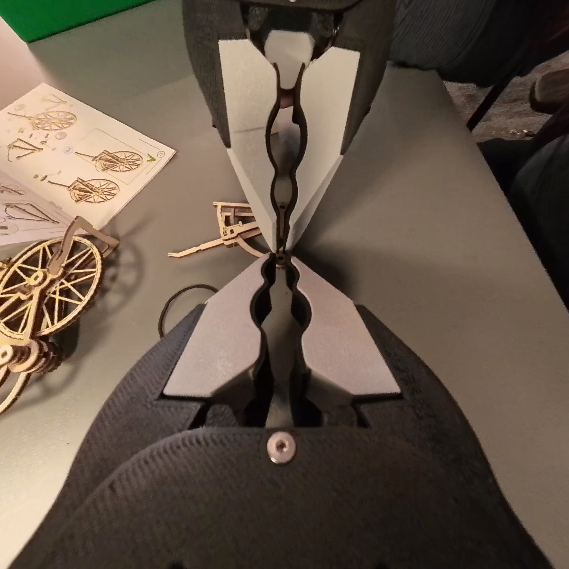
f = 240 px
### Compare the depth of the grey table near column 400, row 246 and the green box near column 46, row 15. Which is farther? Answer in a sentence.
Ranking the grey table near column 400, row 246 and the green box near column 46, row 15 by depth, the farther comes out as the green box.

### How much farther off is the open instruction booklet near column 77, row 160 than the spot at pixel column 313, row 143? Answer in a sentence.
Behind the spot at pixel column 313, row 143, at a greater camera distance, sits the open instruction booklet near column 77, row 160, by 0.070 m.

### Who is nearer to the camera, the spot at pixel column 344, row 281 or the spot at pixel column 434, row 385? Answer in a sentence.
Comparing the spot at pixel column 344, row 281 with the spot at pixel column 434, row 385, the nearer to the camera is the spot at pixel column 434, row 385.

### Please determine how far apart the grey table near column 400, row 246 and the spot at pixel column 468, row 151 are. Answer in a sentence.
The distance of the grey table near column 400, row 246 from the spot at pixel column 468, row 151 is about 0.108 m.

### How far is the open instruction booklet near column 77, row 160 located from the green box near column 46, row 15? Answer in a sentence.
The green box near column 46, row 15 lies at a distance from the open instruction booklet near column 77, row 160 of about 0.183 m.

